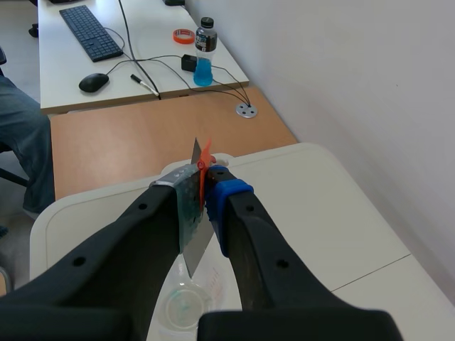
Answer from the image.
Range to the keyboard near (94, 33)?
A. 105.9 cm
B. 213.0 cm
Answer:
A
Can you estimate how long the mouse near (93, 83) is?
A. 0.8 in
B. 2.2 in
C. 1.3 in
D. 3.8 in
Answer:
D
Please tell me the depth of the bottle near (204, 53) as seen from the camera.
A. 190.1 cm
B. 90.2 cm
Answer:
B
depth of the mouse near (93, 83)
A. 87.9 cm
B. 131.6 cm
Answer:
A
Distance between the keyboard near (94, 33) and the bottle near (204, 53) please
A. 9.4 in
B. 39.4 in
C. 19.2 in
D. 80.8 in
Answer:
C
